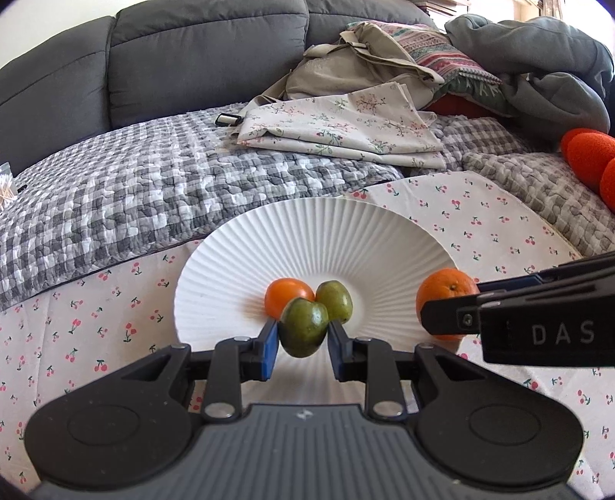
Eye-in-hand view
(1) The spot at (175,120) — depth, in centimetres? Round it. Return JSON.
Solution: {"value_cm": 58}
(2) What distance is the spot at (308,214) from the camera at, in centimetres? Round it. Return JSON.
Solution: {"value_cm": 28}
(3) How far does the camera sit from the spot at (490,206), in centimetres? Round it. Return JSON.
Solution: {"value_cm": 32}
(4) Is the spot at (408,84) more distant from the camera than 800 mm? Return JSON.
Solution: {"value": false}
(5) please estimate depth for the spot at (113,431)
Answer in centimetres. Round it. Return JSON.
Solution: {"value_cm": 4}
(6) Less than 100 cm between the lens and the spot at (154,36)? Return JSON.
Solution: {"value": true}
